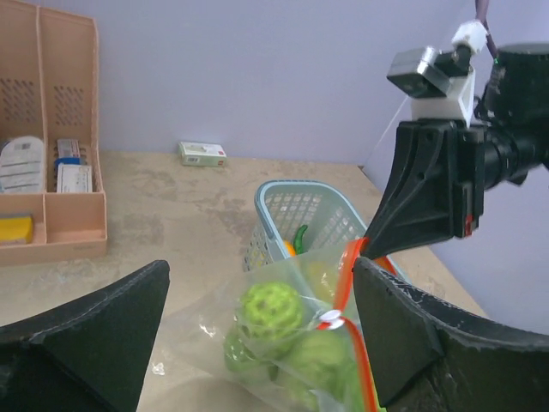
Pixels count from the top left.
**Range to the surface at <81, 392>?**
I'd say 8.0 cm.

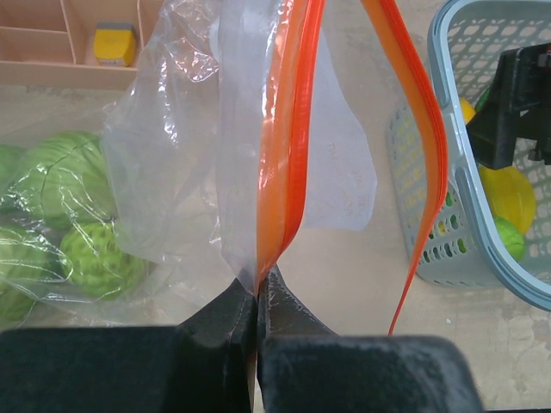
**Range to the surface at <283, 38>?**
I'd say 6.6 cm.

